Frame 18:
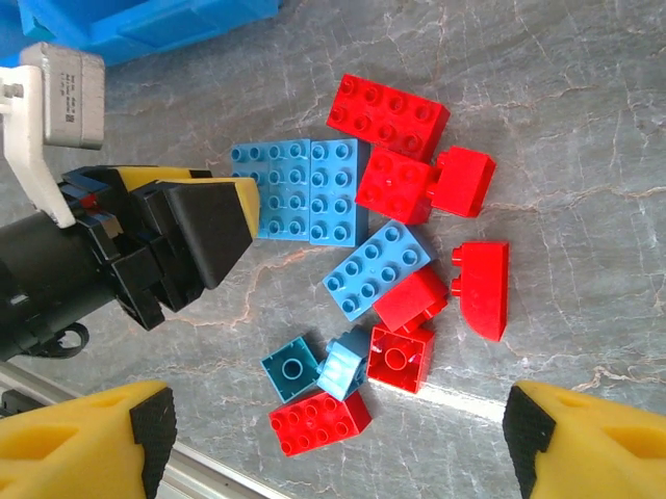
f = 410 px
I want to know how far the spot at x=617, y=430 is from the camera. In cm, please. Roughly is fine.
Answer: About 7 cm from the camera.
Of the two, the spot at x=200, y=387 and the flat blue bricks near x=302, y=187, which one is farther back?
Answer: The spot at x=200, y=387 is further.
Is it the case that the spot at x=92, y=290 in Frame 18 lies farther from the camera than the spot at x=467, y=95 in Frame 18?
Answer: No.
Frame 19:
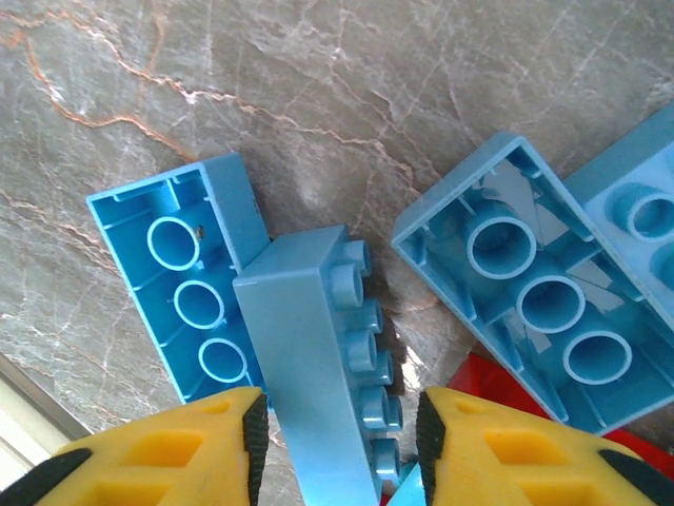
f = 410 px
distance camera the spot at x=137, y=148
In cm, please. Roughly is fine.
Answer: 11 cm or so.
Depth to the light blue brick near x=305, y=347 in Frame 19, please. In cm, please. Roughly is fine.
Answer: 9 cm.
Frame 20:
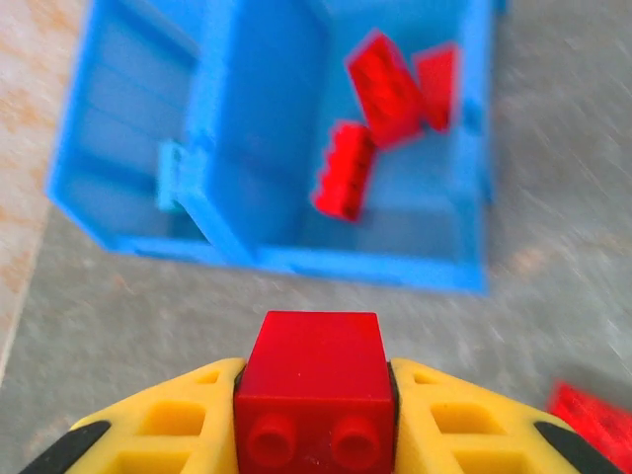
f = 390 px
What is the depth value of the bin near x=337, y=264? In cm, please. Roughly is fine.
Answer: About 23 cm from the camera.
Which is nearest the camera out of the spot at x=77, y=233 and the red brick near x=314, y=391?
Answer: The red brick near x=314, y=391, I think.
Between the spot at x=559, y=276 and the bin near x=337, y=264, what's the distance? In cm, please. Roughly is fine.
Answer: Somewhere around 13 cm.
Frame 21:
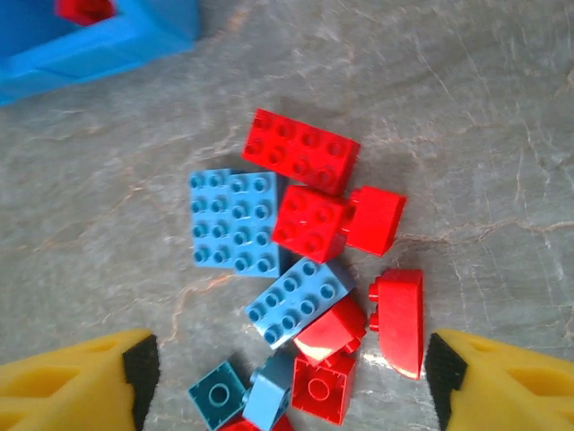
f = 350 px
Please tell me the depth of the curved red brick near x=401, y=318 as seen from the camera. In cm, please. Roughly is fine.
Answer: Roughly 17 cm from the viewpoint.
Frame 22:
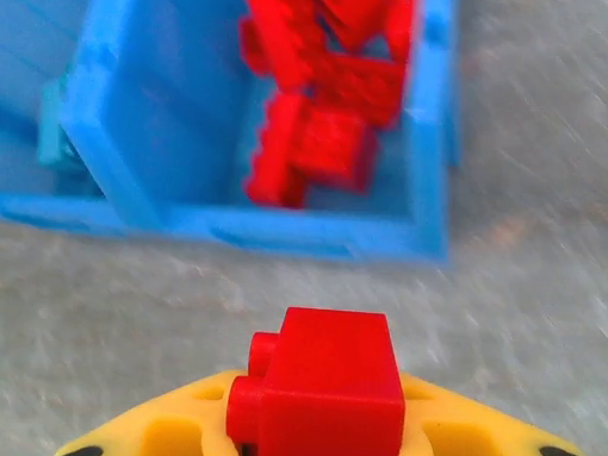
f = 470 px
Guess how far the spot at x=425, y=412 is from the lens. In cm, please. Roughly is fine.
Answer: Approximately 7 cm.
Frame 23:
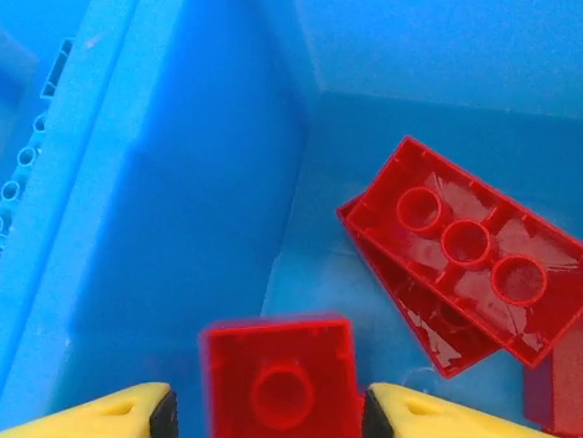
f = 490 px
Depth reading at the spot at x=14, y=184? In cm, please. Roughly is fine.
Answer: I'd estimate 20 cm.
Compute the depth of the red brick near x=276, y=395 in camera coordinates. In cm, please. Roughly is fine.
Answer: It's roughly 11 cm from the lens.
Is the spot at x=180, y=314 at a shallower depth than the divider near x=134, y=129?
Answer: No.
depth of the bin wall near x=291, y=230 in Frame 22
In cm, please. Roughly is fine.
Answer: 21 cm from the camera.
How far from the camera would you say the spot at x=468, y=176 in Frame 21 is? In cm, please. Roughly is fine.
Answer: Estimated at 18 cm.
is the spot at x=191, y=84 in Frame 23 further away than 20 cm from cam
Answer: No.
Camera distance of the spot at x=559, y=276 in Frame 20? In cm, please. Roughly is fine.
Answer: Somewhere near 22 cm.
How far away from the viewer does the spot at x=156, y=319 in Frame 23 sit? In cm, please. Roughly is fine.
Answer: Close to 11 cm.
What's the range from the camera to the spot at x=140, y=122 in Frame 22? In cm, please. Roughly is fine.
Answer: It's roughly 22 cm from the lens.
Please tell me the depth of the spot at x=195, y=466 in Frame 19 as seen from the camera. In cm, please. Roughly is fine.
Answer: 6 cm from the camera.
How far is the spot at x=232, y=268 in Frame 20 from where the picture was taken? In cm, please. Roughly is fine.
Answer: About 34 cm.
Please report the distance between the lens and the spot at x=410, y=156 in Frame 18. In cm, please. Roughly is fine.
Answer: The camera is 22 cm from the spot at x=410, y=156 in Frame 18.
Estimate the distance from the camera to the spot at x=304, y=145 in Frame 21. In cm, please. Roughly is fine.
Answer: Approximately 20 cm.
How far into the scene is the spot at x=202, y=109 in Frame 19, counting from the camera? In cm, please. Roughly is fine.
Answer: Depth: 11 cm.
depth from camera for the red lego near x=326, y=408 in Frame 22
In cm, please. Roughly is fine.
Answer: 6 cm from the camera.
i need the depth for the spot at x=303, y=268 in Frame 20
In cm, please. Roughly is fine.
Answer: The spot at x=303, y=268 in Frame 20 sits about 24 cm away.
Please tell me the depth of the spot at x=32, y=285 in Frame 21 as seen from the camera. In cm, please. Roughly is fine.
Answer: Roughly 35 cm from the viewpoint.
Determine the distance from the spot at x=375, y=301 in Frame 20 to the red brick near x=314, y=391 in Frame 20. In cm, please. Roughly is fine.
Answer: Somewhere around 20 cm.
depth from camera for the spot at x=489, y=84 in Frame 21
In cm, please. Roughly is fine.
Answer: Somewhere near 18 cm.
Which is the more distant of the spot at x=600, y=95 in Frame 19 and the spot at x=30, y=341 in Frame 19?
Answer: The spot at x=30, y=341 in Frame 19 is farther.
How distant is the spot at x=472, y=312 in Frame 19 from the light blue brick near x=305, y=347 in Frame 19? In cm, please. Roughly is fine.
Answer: Estimated: 4 cm.
